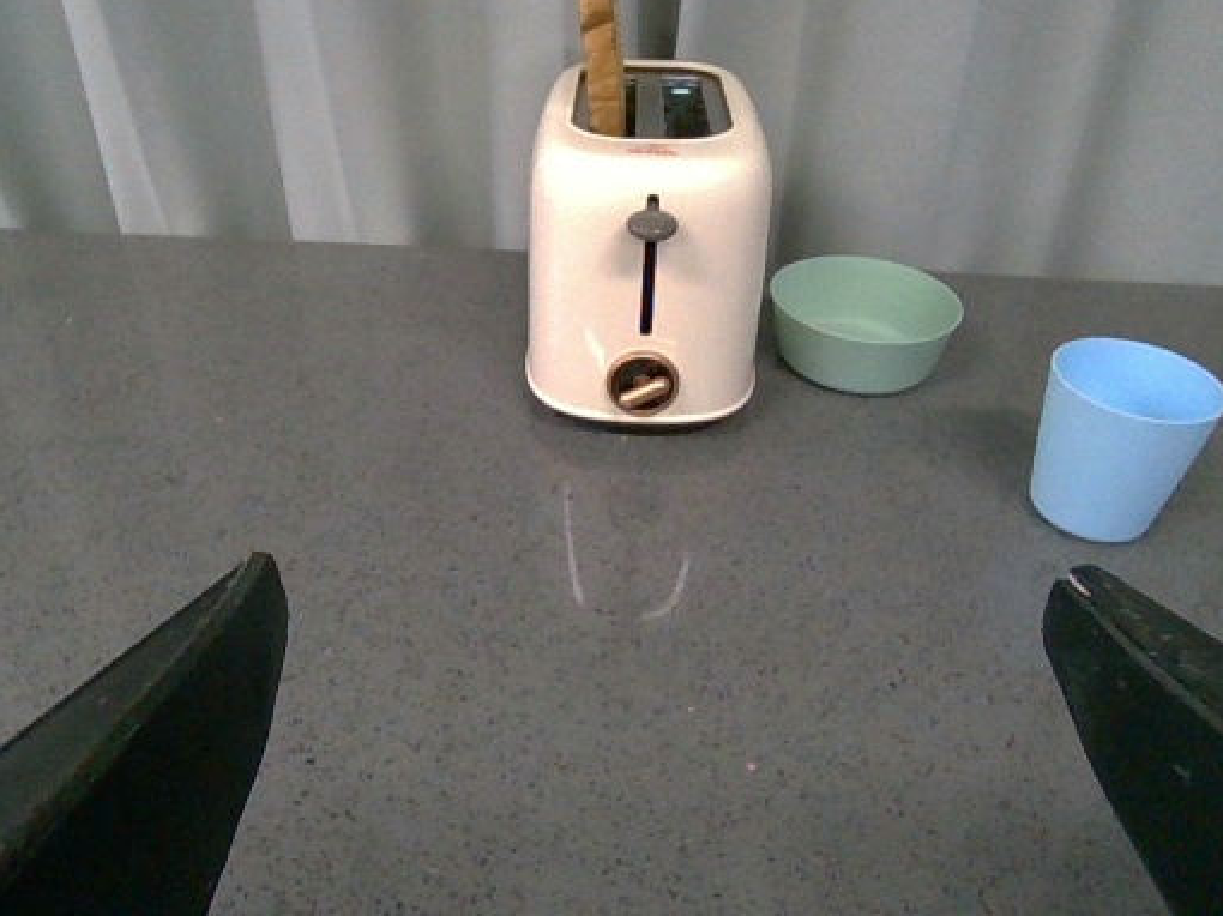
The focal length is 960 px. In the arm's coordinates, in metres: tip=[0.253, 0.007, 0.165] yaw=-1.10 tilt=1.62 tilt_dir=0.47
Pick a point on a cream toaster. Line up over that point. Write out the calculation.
Cream toaster: pixel (648, 243)
Where the gripper would land: below the image
Offset right in the image ≈ 0.034 m
Offset up in the image ≈ 0.378 m
Image right, in the arm's axes = (cos(yaw), sin(yaw)) = (cos(-1.10), sin(-1.10)) = (0.454, -0.891)
Image up, in the arm's axes = (-sin(yaw), cos(yaw)) = (0.891, 0.454)
Move = offset right × image right + offset up × image up = 0.034 × (0.454, -0.891) + 0.378 × (0.891, 0.454) = (0.352, 0.141) m
Target = tip + move = (0.253, 0.007) + (0.352, 0.141) = (0.605, 0.148) m
Distance to move = √(0.352² + 0.141²) = 0.379 m
Lined up to begin with (within 0.02 m)? 0.379 ≥ 0.02, so no
